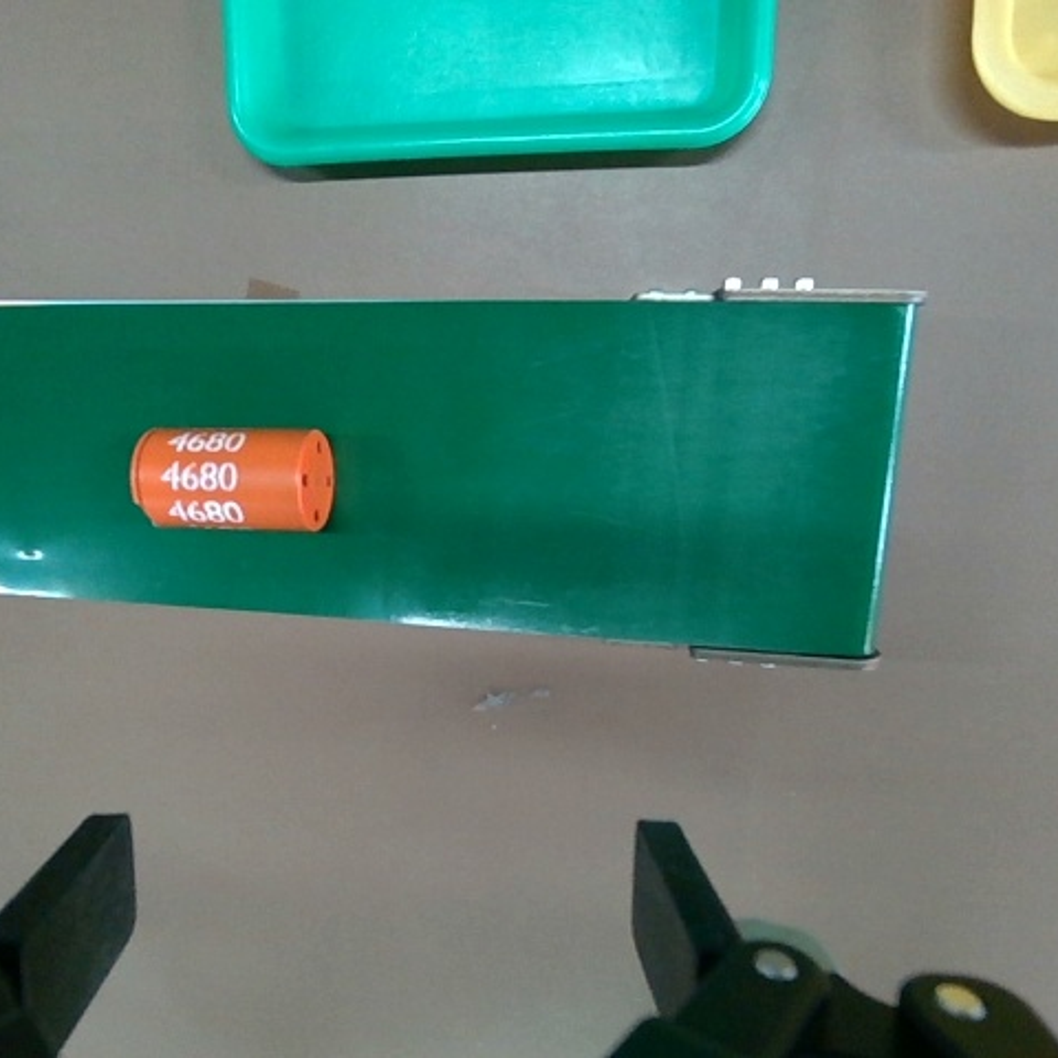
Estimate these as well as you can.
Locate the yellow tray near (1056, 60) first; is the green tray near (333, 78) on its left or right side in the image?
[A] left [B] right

A

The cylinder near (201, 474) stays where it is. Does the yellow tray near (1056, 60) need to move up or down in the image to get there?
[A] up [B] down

B

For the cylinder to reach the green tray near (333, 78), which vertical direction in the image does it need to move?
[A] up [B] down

A

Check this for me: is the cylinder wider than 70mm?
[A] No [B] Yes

A

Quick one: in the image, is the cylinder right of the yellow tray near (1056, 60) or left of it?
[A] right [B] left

B

